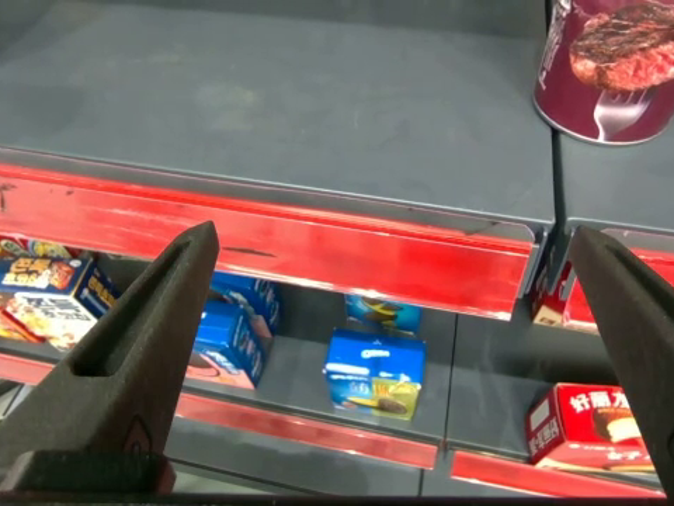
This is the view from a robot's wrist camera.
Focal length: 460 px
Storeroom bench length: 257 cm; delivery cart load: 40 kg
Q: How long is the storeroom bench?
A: The storeroom bench is 257 cm long.
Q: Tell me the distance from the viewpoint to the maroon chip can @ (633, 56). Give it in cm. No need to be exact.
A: roughly 18 cm
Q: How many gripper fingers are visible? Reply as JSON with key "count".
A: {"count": 2}
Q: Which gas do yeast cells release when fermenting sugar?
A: Yeast cells release carbon dioxide when they ferment sugar.
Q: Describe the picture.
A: A gripper's dark fingers reach toward grey store shelves with red edge strips, holding blue and red snack boxes and a maroon can with a picture of meat.
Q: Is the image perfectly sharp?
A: No, it looks somewhat soft and grainy.
